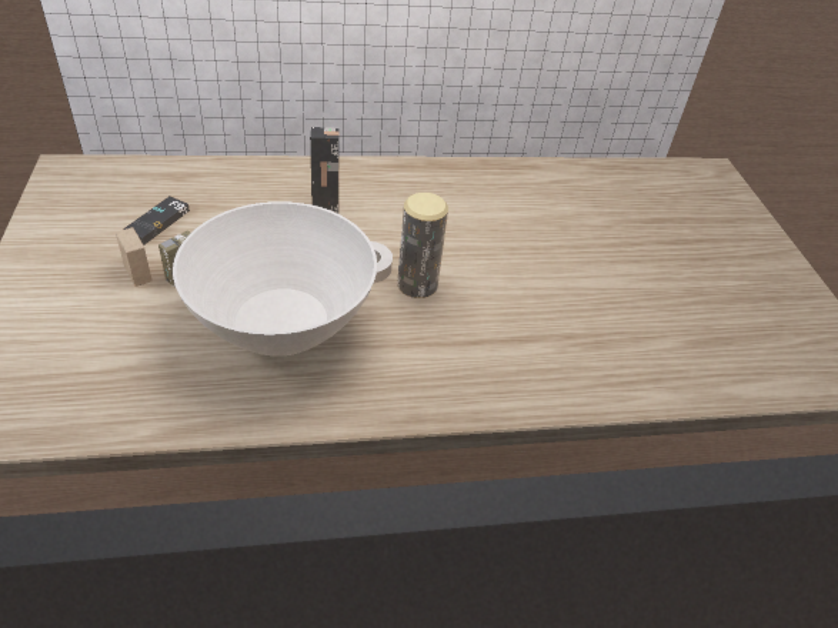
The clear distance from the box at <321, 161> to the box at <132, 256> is 23cm.
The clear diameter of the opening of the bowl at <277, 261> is 21cm.
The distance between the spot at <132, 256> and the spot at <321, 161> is 26cm.
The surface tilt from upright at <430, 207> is 89 deg.
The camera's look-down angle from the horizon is 45 deg.
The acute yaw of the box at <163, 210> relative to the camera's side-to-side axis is 63 deg.
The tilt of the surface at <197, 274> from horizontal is 63 deg.
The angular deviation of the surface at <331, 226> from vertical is 18 deg.
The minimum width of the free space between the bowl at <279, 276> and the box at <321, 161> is 9cm.
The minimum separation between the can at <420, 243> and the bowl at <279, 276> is 4cm.
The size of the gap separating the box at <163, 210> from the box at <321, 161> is 17cm.
